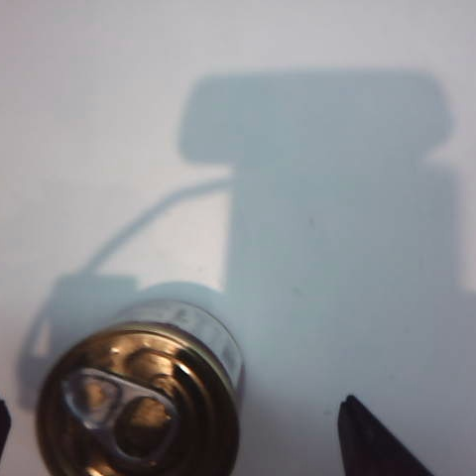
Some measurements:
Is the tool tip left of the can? Nope.
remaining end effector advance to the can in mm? 16 millimeters forward.
